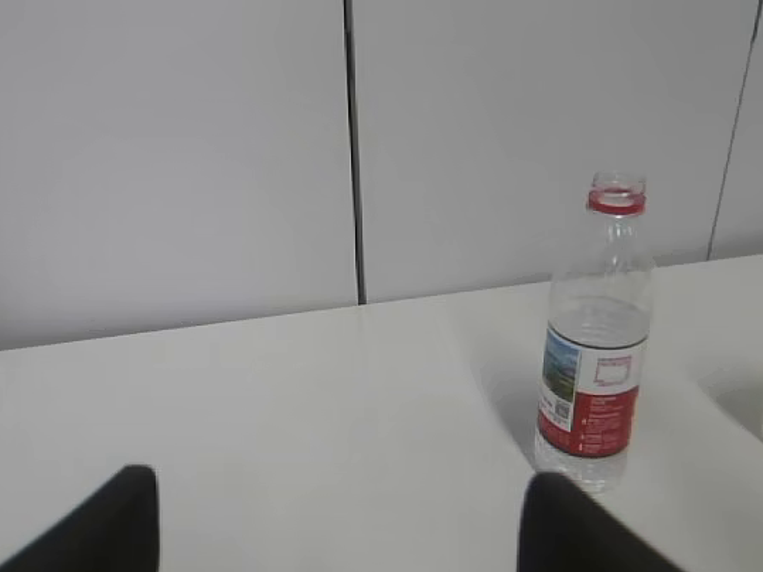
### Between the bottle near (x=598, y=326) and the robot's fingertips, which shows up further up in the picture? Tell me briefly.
The bottle near (x=598, y=326) is further up in the picture.

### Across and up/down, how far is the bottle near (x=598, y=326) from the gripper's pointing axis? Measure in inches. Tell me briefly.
Move 6.0 in to the right and 3.2 in down.

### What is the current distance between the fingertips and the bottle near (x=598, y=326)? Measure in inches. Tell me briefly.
Roughly 13.2 in.

